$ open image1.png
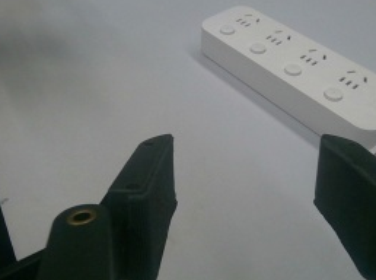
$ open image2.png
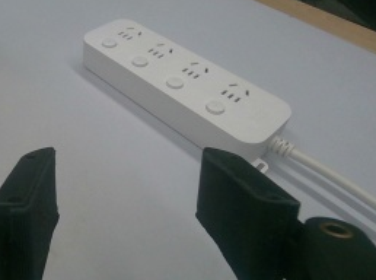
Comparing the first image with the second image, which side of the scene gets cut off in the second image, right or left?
Left
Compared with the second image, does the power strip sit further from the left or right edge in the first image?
Left
